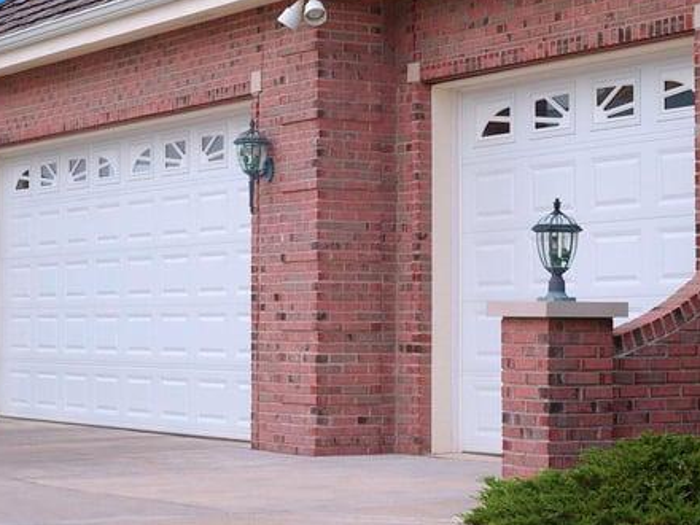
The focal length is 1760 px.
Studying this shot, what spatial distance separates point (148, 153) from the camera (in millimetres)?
17365

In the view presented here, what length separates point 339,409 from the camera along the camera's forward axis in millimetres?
14454

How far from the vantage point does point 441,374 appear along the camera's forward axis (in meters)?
14.6

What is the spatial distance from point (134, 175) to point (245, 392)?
289 centimetres

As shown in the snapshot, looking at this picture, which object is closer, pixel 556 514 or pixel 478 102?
pixel 556 514

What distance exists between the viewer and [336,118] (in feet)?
47.5

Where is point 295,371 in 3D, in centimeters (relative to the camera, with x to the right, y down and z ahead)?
(-46, 90, 1461)

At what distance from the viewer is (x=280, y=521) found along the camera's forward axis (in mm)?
9767

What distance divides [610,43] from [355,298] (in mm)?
3133

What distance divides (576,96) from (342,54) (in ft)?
6.93

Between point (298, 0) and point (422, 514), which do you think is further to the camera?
point (298, 0)

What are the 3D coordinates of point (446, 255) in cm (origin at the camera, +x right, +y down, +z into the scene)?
(80, -6, 1464)

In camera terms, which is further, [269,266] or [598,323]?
[269,266]

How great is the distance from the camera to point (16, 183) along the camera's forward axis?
779 inches

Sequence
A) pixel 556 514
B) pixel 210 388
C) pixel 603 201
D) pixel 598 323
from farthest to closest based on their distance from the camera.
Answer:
pixel 210 388, pixel 603 201, pixel 598 323, pixel 556 514

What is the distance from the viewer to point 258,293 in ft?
49.5

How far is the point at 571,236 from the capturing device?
11431 millimetres

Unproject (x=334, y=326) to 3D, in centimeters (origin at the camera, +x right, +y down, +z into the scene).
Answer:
(-12, 53, 1446)

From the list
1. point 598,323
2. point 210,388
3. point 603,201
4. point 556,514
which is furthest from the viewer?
point 210,388

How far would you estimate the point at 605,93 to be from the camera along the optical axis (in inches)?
524

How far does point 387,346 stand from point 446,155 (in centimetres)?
167

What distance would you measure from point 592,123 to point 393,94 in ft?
6.82

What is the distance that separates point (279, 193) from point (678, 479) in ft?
21.6
